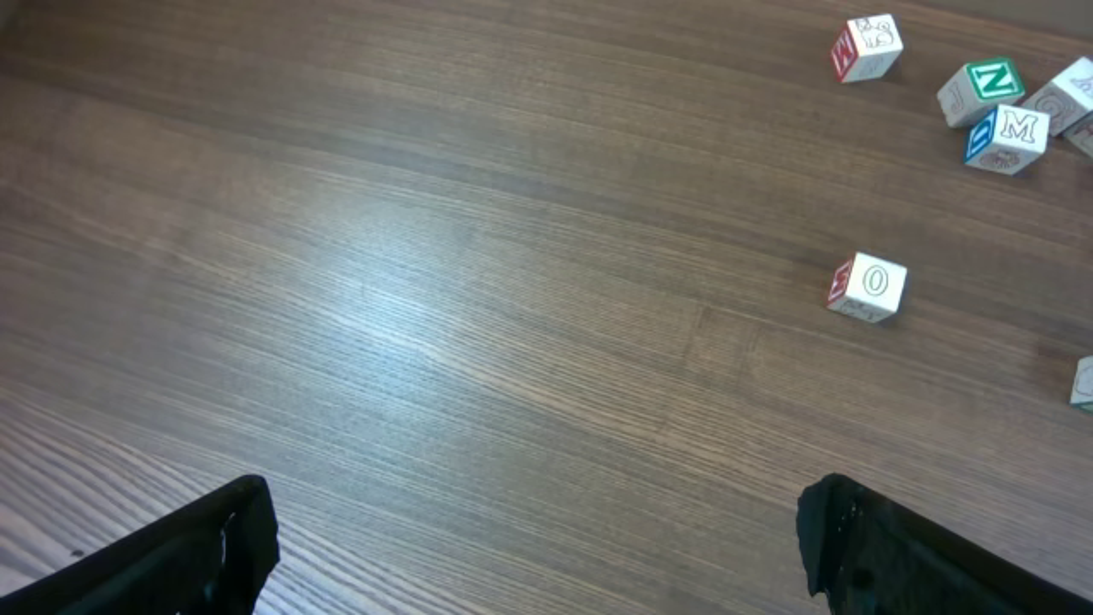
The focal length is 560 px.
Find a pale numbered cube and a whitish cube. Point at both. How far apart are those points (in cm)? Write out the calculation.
Pale numbered cube: at (1008, 137), depth: about 34.8 cm
Whitish cube: at (1064, 96), depth: about 35.8 cm
Offset in the image plane: about 5.3 cm
Depth offset = 35.8 - 34.8 = 1.0 cm
Total distance = sqrt(offset in the image plane^2 + depth offset^2) = sqrt(5.3^2 + 1.0^2) = 5.4 cm
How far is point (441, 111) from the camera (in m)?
0.424
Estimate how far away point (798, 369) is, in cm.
34.7
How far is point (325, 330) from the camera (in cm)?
38.0
